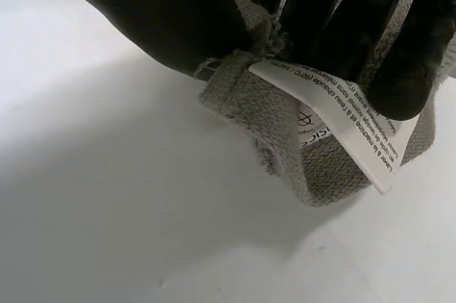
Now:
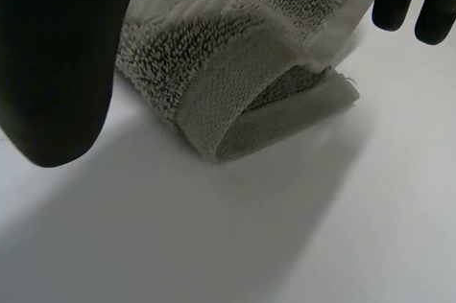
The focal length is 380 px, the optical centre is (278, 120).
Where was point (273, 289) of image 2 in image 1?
out of view
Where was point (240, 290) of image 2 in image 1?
out of view
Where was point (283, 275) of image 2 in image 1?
out of view
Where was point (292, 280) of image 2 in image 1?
out of view
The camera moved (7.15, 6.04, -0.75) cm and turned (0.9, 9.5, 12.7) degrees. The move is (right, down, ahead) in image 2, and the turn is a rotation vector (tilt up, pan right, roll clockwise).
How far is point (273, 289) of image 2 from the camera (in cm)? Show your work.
Same point in image 1: out of view, so can't triangulate
Depth by eye ≈ 13.6 cm
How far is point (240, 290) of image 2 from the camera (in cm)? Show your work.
Same point in image 1: out of view, so can't triangulate
Depth by eye ≈ 13.0 cm
